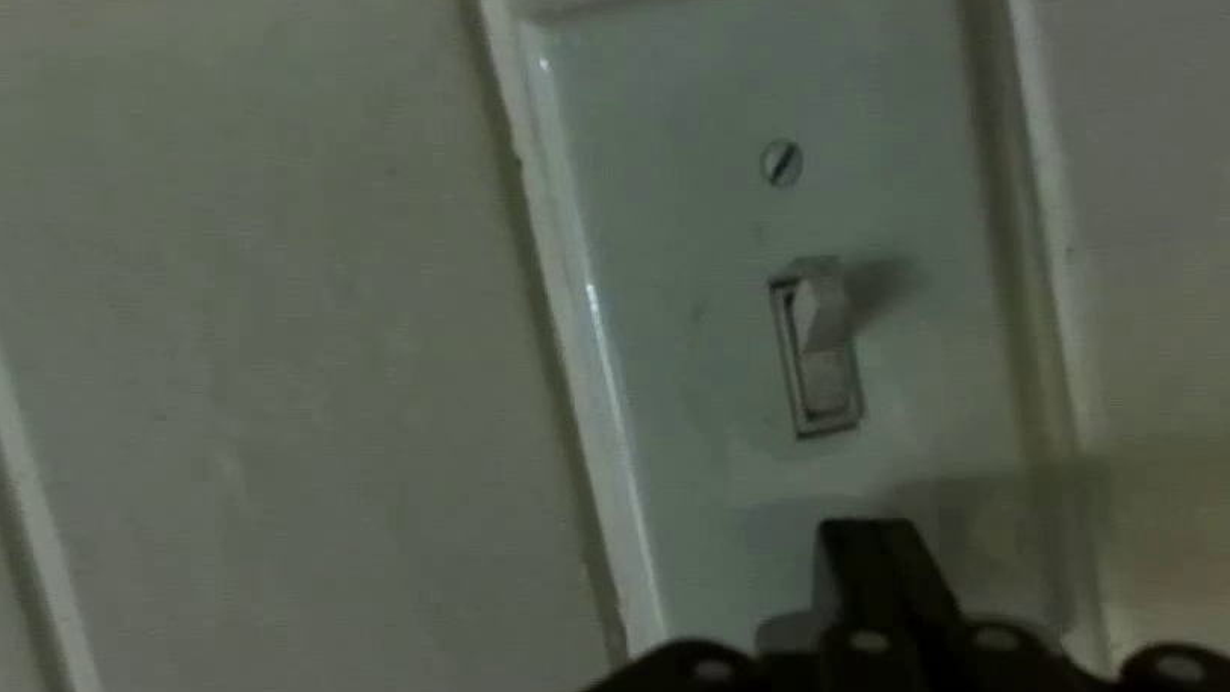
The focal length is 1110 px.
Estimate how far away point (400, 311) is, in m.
0.168
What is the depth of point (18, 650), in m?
0.164
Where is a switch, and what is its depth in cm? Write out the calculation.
Position in the image: (822, 350)
Edge pixels: (803, 258), (835, 433)
Size in the image = sqrt((835 - 803)**2 + (433 - 258)**2) = 178 px
True size ~ 2.8 cm
Depth = focal length * true size / size in the image = 1110 * 2.8 / 178 = 17.5 cm
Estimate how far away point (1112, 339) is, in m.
0.188
